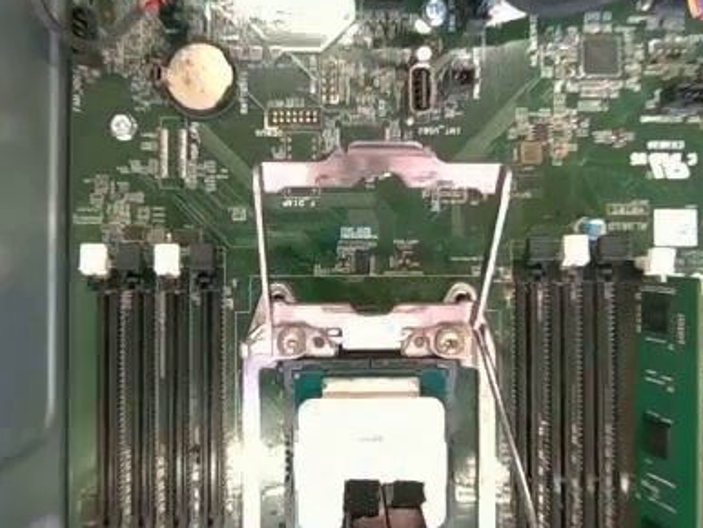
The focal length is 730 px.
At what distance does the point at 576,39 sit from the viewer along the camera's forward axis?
0.722 feet

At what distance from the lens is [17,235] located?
0.187 meters

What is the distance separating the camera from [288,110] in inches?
8.56

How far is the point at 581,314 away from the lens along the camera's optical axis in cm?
21.9

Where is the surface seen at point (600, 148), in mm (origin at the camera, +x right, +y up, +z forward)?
(76, 36, 221)

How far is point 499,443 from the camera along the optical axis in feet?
0.720

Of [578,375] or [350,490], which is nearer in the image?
[350,490]

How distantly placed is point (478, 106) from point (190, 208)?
93 mm

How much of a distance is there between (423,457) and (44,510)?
108mm

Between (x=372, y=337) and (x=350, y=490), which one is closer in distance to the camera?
(x=350, y=490)

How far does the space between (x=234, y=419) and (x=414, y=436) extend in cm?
5.4

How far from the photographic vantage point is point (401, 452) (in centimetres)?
21.1

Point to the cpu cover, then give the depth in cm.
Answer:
(387, 172), 21.8 cm

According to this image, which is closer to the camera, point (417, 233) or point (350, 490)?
point (350, 490)

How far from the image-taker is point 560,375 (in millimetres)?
219

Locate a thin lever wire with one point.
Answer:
(510, 441)

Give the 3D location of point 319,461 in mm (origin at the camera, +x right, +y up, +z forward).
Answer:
(-9, -57, 211)

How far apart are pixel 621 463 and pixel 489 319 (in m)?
0.058

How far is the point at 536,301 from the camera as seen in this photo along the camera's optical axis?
0.217 m
